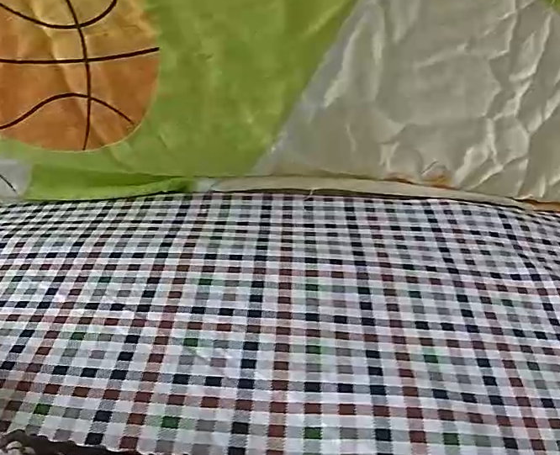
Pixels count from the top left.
Say how much deeper the spot at pixel (299, 383) sits than the spot at pixel (239, 454).
Estimated 0.034 metres.
Say how much deeper the spot at pixel (533, 227) sits than the spot at pixel (44, 317).
Estimated 0.098 metres.
Say how much deeper the spot at pixel (144, 338) sits than the spot at pixel (33, 421).
Estimated 0.050 metres.
